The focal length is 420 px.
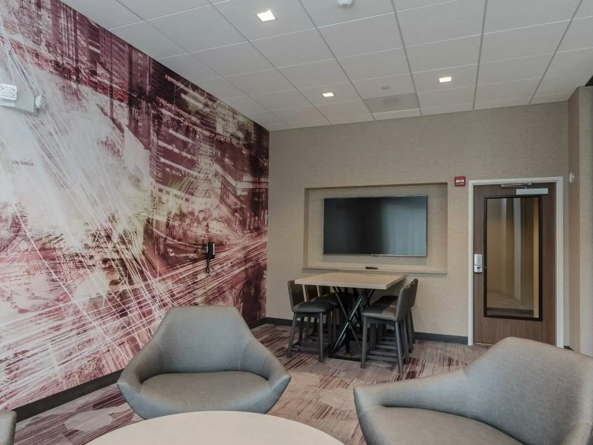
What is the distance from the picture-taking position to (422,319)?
5.73 meters

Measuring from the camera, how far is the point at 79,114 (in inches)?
129

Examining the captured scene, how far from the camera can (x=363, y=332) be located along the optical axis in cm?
425

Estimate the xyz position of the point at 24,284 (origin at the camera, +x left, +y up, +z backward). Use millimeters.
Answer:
(1886, -427, -2773)

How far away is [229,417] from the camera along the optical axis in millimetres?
1737

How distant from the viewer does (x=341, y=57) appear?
4.11 metres

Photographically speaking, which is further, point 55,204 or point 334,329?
point 334,329

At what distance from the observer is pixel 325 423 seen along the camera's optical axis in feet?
9.35

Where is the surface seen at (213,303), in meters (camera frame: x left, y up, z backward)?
(1.03, -1.00, -5.09)

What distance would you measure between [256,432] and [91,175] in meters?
2.62

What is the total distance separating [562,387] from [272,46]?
3.38 m

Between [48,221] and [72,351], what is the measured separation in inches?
40.5

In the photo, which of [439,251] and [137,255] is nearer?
[137,255]

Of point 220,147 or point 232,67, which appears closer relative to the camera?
point 232,67

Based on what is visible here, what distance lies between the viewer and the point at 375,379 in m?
3.91

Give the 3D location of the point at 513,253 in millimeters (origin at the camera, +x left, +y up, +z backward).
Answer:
(-2734, -408, -5540)

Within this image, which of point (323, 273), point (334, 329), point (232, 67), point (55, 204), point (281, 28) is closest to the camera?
point (55, 204)

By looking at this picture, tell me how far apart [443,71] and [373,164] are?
6.02 feet

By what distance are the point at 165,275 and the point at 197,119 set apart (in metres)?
1.86

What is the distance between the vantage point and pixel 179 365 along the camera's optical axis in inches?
102

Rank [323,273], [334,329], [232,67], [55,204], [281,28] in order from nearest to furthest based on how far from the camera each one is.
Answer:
[55,204]
[281,28]
[232,67]
[334,329]
[323,273]

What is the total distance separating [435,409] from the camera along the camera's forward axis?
202cm

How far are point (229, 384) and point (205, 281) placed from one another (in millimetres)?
2742
